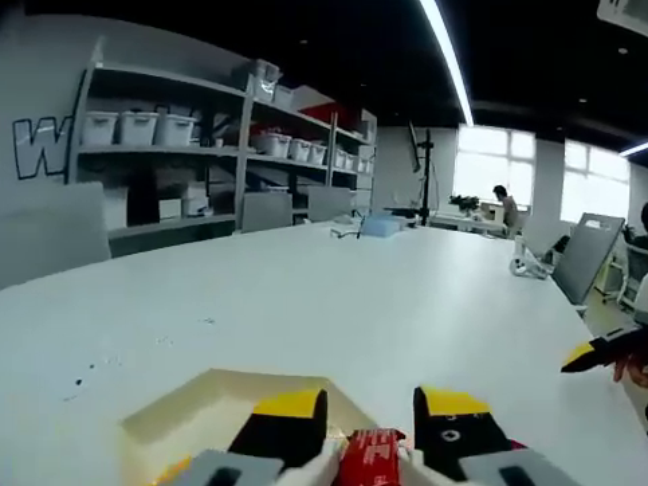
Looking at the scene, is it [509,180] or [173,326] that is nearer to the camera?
[173,326]

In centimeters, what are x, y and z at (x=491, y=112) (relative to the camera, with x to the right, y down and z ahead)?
(298.9, -252.7, 416.9)

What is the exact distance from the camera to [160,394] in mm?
228

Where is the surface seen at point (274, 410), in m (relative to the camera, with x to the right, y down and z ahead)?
(-0.019, 0.057, 0.085)

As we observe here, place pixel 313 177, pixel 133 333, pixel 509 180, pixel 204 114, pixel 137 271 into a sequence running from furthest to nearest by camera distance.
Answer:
pixel 509 180, pixel 313 177, pixel 204 114, pixel 137 271, pixel 133 333

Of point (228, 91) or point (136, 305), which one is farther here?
point (228, 91)

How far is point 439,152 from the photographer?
5193 millimetres

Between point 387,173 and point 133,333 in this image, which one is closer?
point 133,333

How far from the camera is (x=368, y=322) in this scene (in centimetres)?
42.4

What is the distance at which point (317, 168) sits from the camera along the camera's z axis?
11.214 ft

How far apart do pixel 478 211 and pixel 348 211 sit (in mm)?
1736

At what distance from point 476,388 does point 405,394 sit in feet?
0.277

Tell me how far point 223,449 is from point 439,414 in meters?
0.188

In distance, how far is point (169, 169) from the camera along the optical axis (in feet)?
7.840

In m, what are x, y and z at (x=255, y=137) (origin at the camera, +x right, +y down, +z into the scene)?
(-0.769, -1.143, 2.879)

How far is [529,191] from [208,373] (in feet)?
19.133

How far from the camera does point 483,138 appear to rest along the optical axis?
4.713 meters

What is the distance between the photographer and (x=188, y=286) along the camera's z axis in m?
0.550

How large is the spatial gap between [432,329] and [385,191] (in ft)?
17.007

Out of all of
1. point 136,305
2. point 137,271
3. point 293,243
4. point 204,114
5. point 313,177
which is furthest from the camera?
point 313,177

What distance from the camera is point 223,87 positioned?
6.619 ft

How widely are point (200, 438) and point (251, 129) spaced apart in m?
3.419

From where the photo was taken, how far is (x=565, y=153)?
12.504 ft
